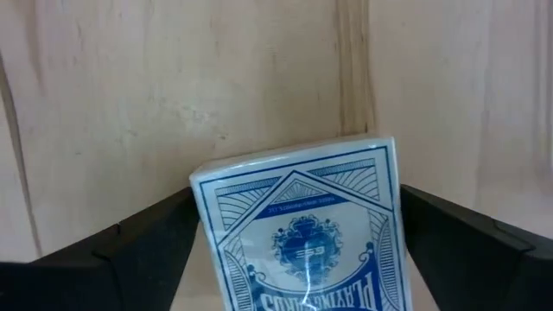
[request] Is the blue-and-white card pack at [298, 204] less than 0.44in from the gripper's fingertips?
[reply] no
